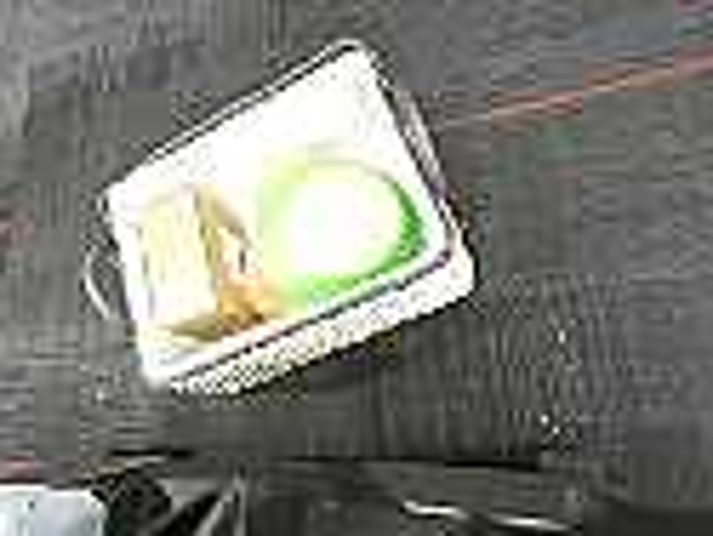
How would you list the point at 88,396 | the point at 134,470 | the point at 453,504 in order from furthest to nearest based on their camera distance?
the point at 88,396
the point at 134,470
the point at 453,504

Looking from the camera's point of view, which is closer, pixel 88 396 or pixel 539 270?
pixel 539 270

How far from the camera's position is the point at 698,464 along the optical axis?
522 millimetres

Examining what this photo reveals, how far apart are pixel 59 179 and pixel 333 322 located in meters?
0.72

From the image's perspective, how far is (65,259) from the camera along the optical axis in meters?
0.87

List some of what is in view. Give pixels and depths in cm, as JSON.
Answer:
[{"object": "basket", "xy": [322, 344], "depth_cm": 60.7}]

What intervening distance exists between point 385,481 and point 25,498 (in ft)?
1.14

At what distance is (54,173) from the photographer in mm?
938

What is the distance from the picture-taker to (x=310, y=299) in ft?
1.91

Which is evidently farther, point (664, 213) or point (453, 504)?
point (664, 213)

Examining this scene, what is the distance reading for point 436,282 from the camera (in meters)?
0.53

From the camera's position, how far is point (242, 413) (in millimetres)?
692

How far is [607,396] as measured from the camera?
0.56m

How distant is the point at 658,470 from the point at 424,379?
0.831 feet

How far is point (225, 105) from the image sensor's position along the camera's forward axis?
32.94 inches

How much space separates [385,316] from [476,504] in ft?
0.84

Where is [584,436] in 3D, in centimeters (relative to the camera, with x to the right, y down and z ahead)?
(24.6, 18.3, 55.8)

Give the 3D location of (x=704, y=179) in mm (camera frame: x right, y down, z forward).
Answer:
(384, -98, 582)
